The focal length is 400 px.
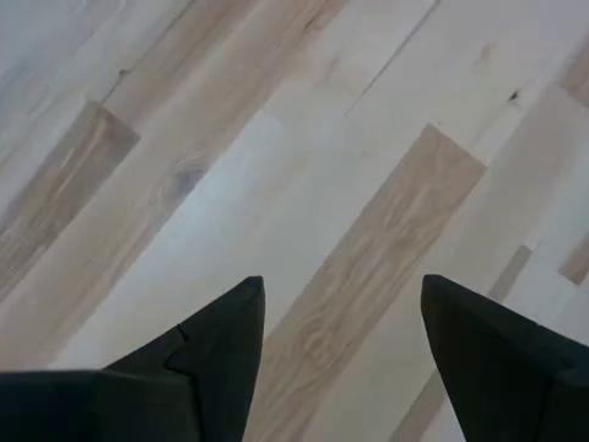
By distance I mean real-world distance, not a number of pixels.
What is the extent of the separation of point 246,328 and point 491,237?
201mm

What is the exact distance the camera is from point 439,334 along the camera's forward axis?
0.305ft

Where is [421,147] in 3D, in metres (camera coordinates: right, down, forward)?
(0.078, -0.045, 0.243)

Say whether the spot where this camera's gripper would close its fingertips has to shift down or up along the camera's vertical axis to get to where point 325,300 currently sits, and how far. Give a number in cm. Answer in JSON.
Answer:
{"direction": "down", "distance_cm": 2.6}

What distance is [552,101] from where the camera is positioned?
24.9cm

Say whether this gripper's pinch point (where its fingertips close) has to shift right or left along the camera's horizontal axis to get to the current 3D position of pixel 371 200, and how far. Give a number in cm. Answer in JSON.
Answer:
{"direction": "right", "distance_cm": 3.2}

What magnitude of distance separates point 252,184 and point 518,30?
200mm

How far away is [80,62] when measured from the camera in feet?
0.800

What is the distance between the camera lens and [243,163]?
0.239 metres

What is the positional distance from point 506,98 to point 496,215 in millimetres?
76

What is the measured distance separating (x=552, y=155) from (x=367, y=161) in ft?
0.389

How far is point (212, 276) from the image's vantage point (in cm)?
23.0

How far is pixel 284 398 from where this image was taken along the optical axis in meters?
0.223

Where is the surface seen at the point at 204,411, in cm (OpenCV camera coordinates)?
(-1.4, 3.0, 6.3)

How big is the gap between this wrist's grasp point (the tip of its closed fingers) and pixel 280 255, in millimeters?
126

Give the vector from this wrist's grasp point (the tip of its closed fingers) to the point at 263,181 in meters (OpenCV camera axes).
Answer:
(-0.032, -0.044, 0.129)

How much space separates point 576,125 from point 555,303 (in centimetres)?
11.4

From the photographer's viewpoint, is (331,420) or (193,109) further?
(193,109)

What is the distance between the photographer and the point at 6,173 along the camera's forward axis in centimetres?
23.5

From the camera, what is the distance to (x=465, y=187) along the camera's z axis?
240mm

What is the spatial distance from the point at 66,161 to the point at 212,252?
10.1 centimetres

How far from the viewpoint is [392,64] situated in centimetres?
24.9

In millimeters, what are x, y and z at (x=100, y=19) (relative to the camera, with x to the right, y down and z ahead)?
(-120, -124, 247)
